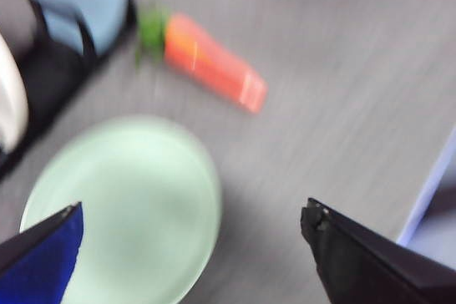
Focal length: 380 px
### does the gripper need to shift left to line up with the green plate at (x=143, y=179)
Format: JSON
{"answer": true}

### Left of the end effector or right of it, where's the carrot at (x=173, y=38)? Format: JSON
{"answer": "left"}

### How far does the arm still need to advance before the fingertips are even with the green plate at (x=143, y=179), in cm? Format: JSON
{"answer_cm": 25.3}

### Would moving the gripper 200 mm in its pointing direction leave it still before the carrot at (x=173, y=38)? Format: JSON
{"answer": true}

